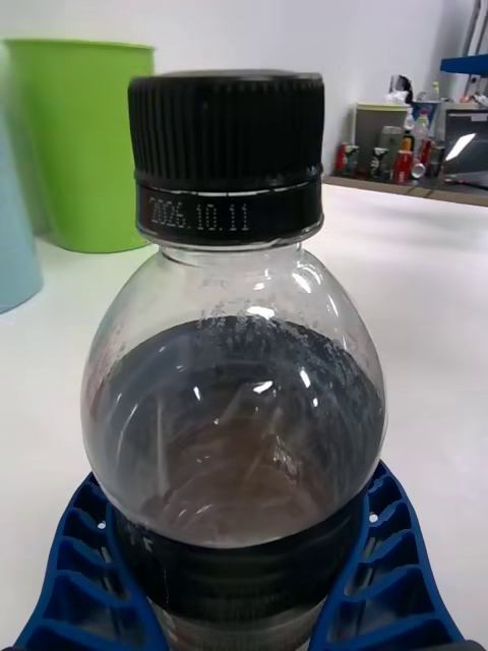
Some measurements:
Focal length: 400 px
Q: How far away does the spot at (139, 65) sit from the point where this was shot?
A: It's roughly 43 centimetres from the lens.
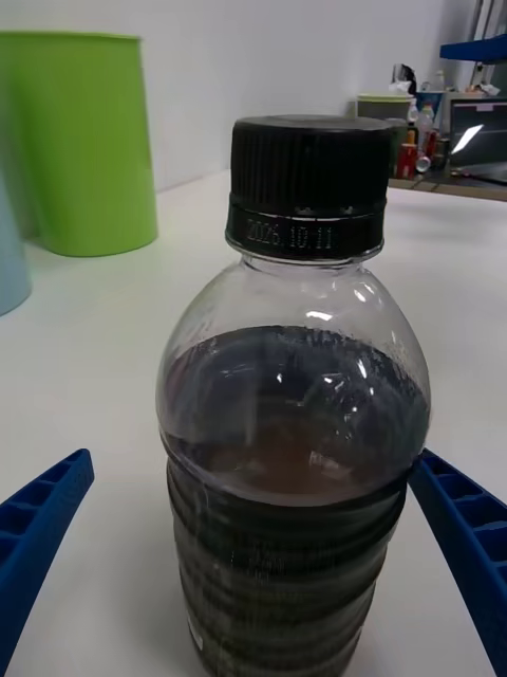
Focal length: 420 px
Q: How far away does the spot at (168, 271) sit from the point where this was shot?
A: It's roughly 47 centimetres from the lens.
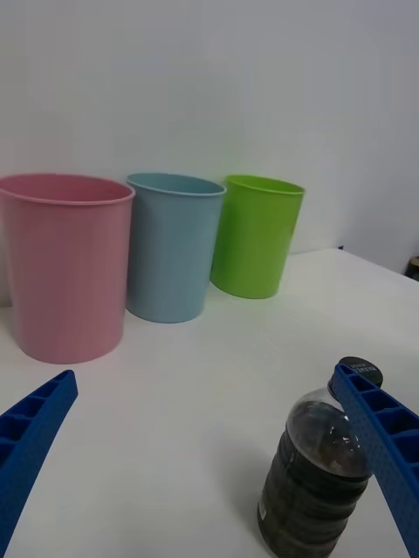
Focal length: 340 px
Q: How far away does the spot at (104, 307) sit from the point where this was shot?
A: It's roughly 45 centimetres from the lens.
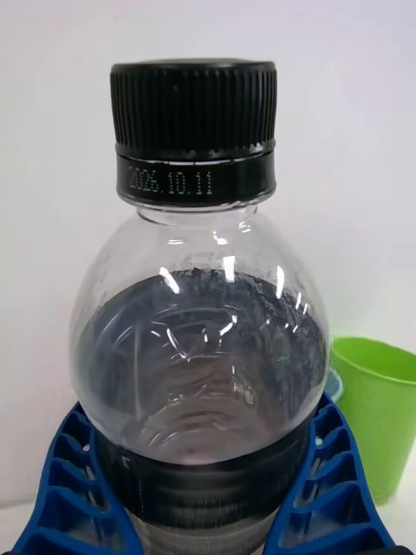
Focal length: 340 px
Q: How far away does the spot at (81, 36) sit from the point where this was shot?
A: It's roughly 36 centimetres from the lens.
